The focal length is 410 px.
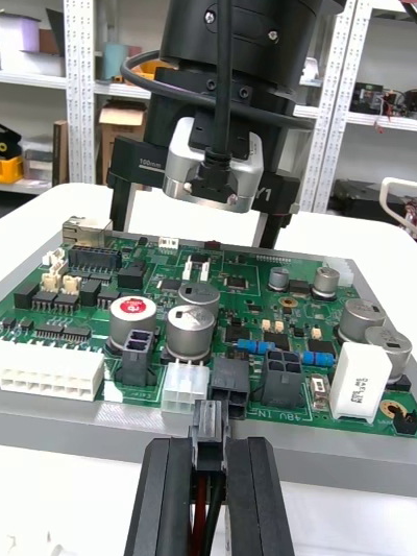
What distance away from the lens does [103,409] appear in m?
0.137

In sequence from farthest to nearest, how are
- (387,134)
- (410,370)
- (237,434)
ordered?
(387,134) > (410,370) > (237,434)

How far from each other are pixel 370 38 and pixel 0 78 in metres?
2.072

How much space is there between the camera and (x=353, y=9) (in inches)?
76.20

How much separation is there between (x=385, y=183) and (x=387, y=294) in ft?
3.427

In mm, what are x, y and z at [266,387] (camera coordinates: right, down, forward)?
(20, 37, 141)

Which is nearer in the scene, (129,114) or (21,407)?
(21,407)

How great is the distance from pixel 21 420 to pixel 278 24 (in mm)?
224

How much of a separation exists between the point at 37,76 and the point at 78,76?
246 mm

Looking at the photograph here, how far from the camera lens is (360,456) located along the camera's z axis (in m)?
0.128

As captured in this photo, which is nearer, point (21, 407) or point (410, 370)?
point (21, 407)

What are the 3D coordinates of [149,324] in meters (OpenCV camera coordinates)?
(-0.023, 0.018, 0.163)

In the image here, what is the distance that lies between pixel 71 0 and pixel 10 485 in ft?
7.897

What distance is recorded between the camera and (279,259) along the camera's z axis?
0.258 meters

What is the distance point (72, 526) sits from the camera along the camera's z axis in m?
0.156

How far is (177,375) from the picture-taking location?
0.143 m

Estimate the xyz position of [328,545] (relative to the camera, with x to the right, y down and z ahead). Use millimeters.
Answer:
(44, 97, 149)

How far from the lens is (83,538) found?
0.520 feet

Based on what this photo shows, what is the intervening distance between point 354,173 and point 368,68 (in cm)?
62.8

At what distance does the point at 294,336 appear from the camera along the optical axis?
0.183 metres

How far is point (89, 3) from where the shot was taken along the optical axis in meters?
1.976

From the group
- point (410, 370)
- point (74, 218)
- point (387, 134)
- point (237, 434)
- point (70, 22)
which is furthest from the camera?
point (387, 134)

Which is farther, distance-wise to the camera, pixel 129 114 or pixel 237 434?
pixel 129 114
